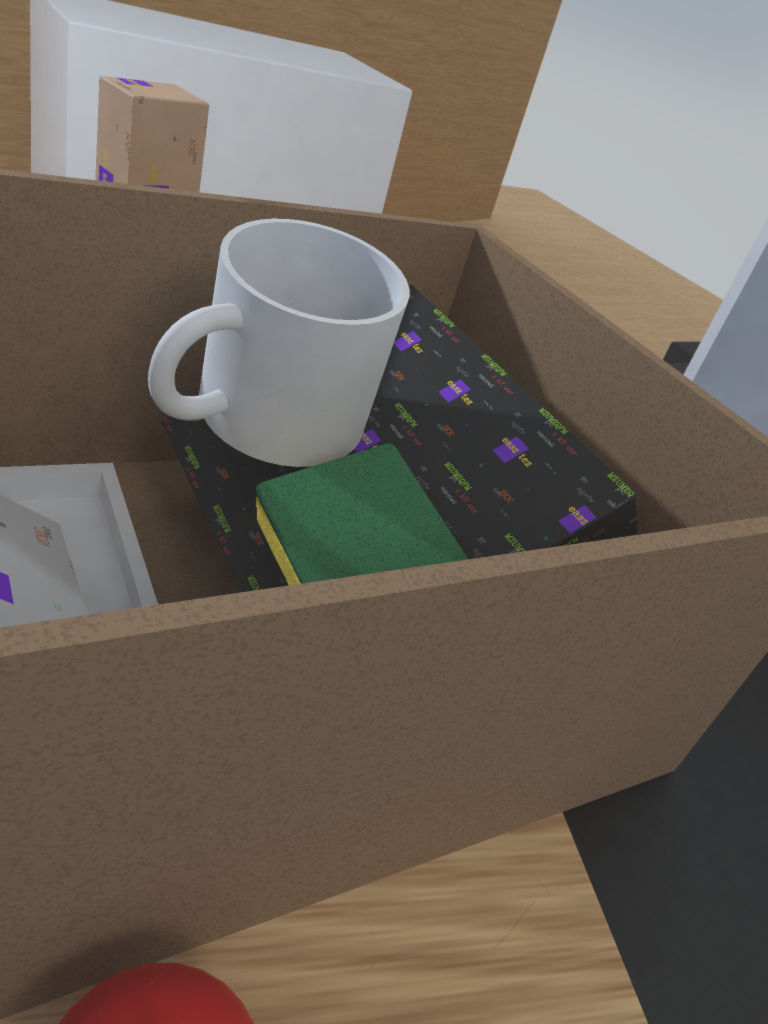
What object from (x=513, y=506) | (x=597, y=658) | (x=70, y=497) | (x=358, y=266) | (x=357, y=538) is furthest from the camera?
(x=70, y=497)

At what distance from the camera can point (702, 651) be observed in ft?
1.049

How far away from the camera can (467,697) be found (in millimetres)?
254

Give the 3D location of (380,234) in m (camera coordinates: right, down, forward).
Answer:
(-0.002, -0.165, 0.468)

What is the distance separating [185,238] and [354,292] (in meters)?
0.111

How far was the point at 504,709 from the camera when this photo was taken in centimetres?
27.2

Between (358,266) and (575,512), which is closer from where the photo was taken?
(575,512)

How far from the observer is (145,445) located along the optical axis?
48.8 centimetres

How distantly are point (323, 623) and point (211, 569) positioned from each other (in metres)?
0.252

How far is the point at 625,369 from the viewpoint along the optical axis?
40.2 cm

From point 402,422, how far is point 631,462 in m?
0.121

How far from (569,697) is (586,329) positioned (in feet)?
0.711

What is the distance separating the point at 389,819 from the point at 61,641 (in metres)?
0.166

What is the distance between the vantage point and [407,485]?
331 millimetres

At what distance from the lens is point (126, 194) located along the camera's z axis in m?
0.391

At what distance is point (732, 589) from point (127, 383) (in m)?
0.339

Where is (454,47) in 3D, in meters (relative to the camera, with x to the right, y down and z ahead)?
(0.349, -2.300, 3.892)

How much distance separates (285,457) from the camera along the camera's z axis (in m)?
0.350

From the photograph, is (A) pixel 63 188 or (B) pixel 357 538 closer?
(B) pixel 357 538

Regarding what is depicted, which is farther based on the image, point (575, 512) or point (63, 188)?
point (63, 188)

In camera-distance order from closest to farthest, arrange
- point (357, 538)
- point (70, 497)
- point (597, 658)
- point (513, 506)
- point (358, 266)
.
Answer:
point (597, 658)
point (357, 538)
point (513, 506)
point (358, 266)
point (70, 497)

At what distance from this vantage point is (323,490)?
32.4 cm

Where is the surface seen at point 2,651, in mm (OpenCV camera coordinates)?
(-76, 28, 156)
